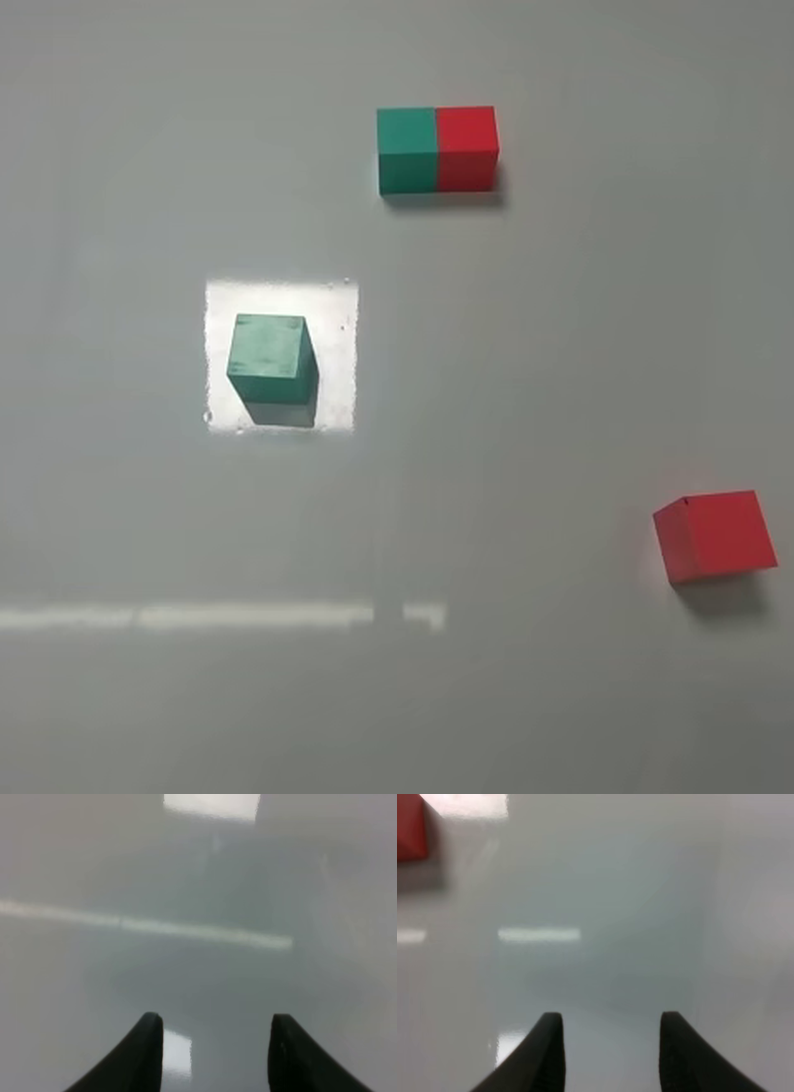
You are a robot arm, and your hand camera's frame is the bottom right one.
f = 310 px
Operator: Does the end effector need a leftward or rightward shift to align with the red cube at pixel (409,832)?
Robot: Left.
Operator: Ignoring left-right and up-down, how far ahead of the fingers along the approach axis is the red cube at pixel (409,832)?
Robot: 19.4 cm.
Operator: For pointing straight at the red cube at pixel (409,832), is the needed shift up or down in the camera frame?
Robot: Up.
